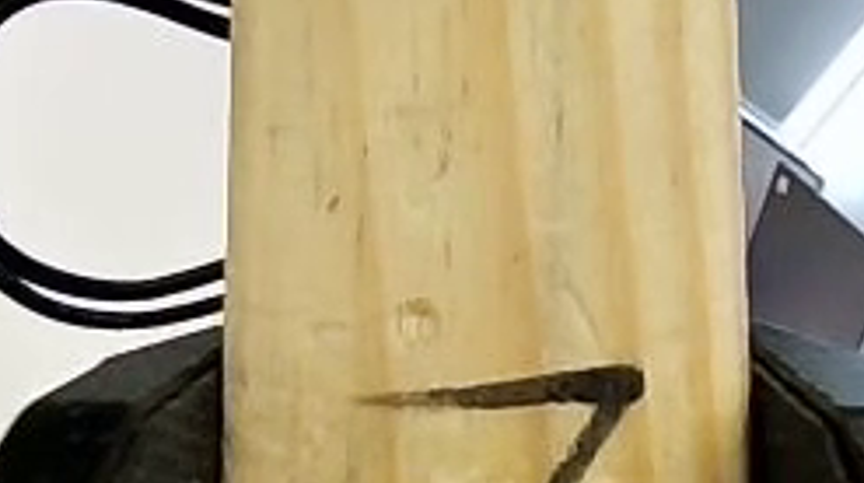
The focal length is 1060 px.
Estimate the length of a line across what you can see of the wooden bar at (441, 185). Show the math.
True span ≈ 4.0 cm
Opposite edges: (232, 185), (736, 185)
Span in pixels = 736 - 232 = 504 px
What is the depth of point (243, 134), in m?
0.083
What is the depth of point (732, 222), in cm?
8.4
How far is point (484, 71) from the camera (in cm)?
8.3
